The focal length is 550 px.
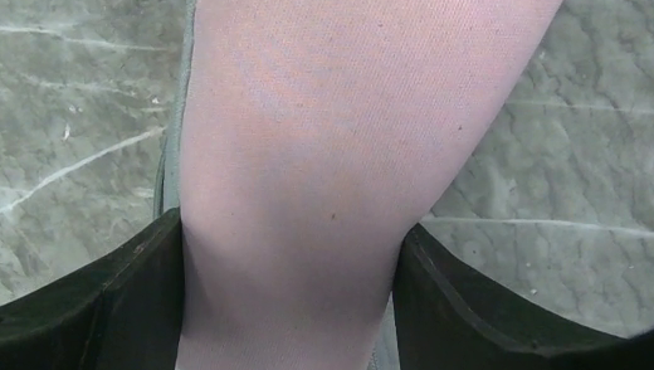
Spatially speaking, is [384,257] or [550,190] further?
[550,190]

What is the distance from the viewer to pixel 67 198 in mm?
186

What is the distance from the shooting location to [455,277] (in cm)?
10.0

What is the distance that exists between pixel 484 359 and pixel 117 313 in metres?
0.058

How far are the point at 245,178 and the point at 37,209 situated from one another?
0.110m

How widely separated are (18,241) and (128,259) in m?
0.111

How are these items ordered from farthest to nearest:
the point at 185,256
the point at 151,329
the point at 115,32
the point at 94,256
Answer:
the point at 94,256, the point at 115,32, the point at 185,256, the point at 151,329

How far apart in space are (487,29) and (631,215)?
0.109 meters

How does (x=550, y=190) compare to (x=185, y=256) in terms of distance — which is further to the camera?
(x=550, y=190)

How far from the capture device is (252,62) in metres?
0.109

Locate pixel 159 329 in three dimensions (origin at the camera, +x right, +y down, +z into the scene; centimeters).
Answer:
(-3.5, 3.0, 11.4)

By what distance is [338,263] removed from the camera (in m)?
0.123

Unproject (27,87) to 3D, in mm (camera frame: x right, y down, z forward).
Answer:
(-99, -32, 174)

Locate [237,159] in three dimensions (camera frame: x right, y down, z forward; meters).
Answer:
(-0.019, -0.006, 0.117)

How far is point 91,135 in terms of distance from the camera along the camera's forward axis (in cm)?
17.8

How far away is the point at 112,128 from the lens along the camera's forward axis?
17.8 cm

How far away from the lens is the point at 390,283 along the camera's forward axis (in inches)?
5.20

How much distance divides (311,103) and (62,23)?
10.5 centimetres

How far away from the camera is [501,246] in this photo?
186mm

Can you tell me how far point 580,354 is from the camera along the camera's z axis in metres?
0.044

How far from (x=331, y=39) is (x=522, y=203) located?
0.341 feet

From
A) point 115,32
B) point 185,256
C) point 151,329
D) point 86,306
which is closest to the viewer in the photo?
point 86,306

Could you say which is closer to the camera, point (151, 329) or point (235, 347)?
point (151, 329)
